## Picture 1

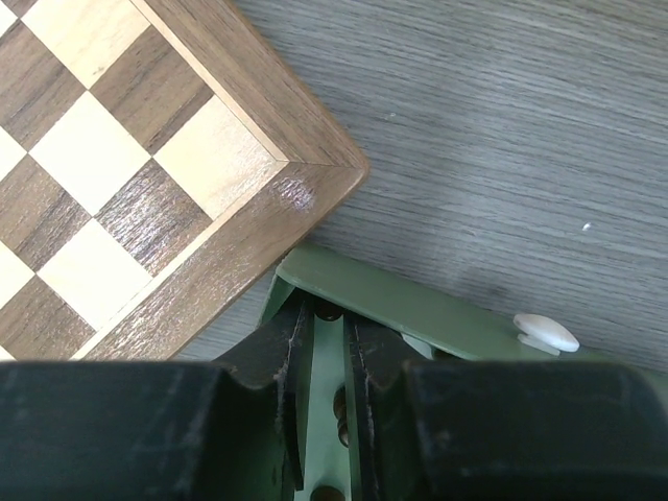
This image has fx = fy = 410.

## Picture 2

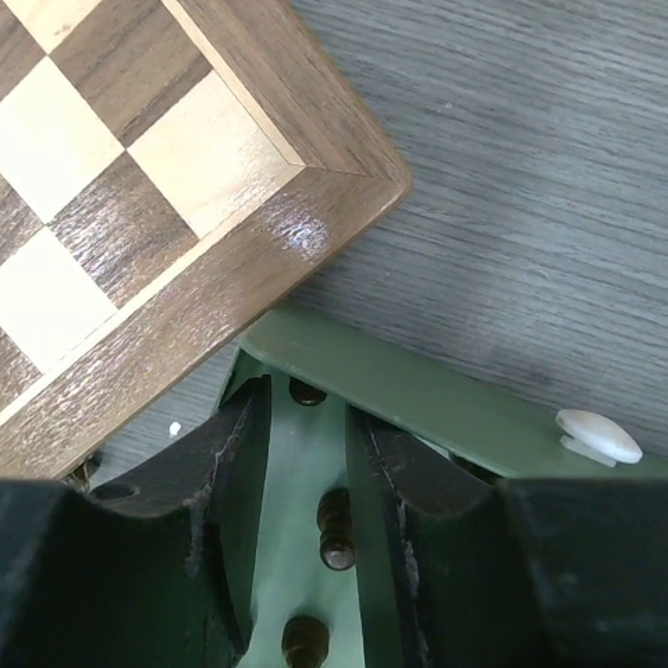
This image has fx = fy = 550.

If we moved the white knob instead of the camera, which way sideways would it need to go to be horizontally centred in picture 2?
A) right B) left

B

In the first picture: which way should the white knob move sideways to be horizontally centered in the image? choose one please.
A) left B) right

A

